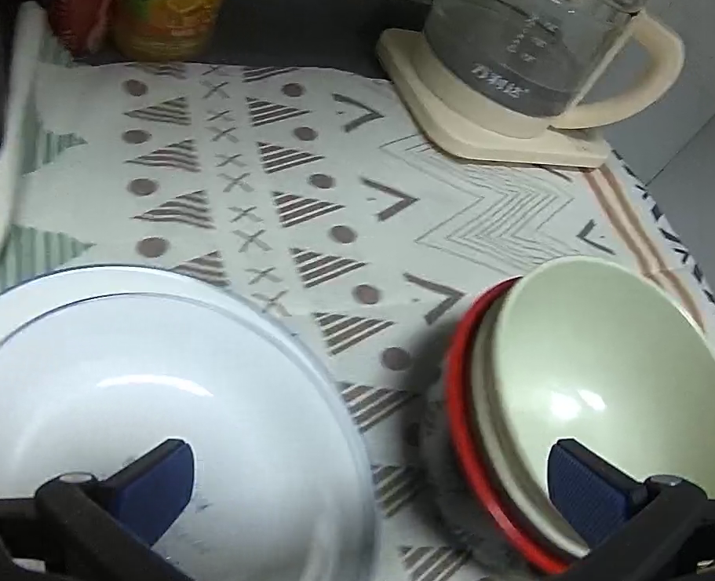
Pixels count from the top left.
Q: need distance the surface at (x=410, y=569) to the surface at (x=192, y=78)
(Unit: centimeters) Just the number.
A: 36.0
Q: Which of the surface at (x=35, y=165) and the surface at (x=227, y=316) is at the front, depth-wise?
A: surface at (x=227, y=316)
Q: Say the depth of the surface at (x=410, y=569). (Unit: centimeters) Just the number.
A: 26.8
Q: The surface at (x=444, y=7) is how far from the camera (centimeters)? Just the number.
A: 43.9
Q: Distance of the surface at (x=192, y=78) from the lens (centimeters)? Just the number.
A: 40.5
